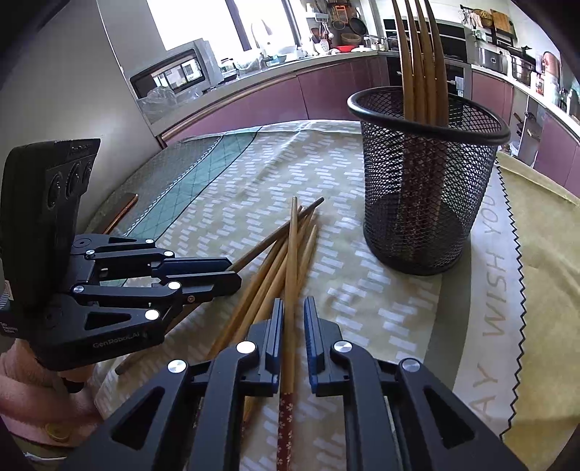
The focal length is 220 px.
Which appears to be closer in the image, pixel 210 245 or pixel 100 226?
pixel 210 245

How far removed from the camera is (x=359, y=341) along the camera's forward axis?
4.43 inches

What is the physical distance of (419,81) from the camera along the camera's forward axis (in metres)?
0.092

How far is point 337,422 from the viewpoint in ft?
0.286

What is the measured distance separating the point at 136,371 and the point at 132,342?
3.37 inches

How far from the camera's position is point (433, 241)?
106mm

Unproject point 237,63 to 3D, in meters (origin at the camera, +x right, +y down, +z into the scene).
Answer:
(-0.356, -1.227, 1.045)

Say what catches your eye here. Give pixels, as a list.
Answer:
- pink sleeve (25, 395)

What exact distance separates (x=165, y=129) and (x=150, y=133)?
10.7cm

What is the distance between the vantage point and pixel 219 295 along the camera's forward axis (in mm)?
142

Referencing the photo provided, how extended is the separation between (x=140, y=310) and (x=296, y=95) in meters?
1.106

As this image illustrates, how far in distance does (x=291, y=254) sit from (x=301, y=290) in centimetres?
2.5

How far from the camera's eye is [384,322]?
115 mm

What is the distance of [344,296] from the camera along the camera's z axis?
13.3cm

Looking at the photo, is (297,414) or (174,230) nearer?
(297,414)

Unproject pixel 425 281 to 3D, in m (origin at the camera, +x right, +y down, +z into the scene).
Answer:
(0.085, 0.019, 0.123)

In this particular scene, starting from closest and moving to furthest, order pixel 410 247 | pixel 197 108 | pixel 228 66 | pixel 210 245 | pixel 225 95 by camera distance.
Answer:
pixel 410 247
pixel 210 245
pixel 197 108
pixel 225 95
pixel 228 66

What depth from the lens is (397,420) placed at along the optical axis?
0.167 feet
